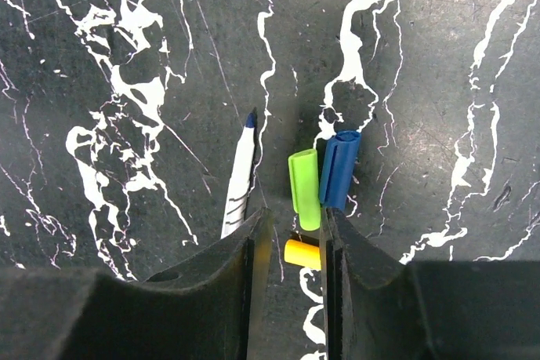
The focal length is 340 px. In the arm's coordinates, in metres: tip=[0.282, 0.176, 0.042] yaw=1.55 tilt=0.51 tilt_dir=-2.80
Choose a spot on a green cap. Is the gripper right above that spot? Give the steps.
Green cap: at (302, 160)
Where the gripper would land: (303, 195)
Offset right in the image ≈ 0.001 m
Offset up in the image ≈ 0.019 m
Image right, in the arm's axes = (cos(yaw), sin(yaw)) = (cos(1.55), sin(1.55)) = (0.021, 1.000)
Image up, in the arm's axes = (-sin(yaw), cos(yaw)) = (-1.000, 0.021)
Move = offset right · image right + offset up · image up = 0.001 · (0.021, 1.000) + 0.019 · (-1.000, 0.021) = (-0.019, 0.001) m
Goal = tip + move = (0.282, 0.176) + (-0.019, 0.001) = (0.263, 0.177) m
Distance to move = √((-0.019)² + 0.001²) = 0.019 m
Lined up (within 0.02 m)? 0.019 < 0.02, so yes
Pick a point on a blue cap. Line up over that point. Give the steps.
Blue cap: at (342, 148)
Where the gripper would land: (303, 195)
Offset right in the image ≈ 0.018 m
Offset up in the image ≈ 0.026 m
Image right, in the arm's axes = (cos(yaw), sin(yaw)) = (cos(1.55), sin(1.55)) = (0.021, 1.000)
Image up, in the arm's axes = (-sin(yaw), cos(yaw)) = (-1.000, 0.021)
Move = offset right · image right + offset up · image up = 0.018 · (0.021, 1.000) + 0.026 · (-1.000, 0.021) = (-0.026, 0.019) m
Goal = tip + move = (0.282, 0.176) + (-0.026, 0.019) = (0.256, 0.195) m
Distance to move = √((-0.026)² + 0.019²) = 0.032 m
Lined up to begin with (within 0.02 m)? 0.032 ≥ 0.02, so no
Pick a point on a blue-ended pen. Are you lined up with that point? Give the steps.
Blue-ended pen: at (241, 176)
Where the gripper would land: (303, 195)
Offset right in the image ≈ -0.031 m
Offset up in the image ≈ 0.008 m
Image right, in the arm's axes = (cos(yaw), sin(yaw)) = (cos(1.55), sin(1.55)) = (0.021, 1.000)
Image up, in the arm's axes = (-sin(yaw), cos(yaw)) = (-1.000, 0.021)
Move = offset right · image right + offset up · image up = -0.031 · (0.021, 1.000) + 0.008 · (-1.000, 0.021) = (-0.009, -0.031) m
Goal = tip + move = (0.282, 0.176) + (-0.009, -0.031) = (0.273, 0.145) m
Distance to move = √((-0.009)² + (-0.031)²) = 0.032 m
Lined up (within 0.02 m)? 0.032 ≥ 0.02, so no
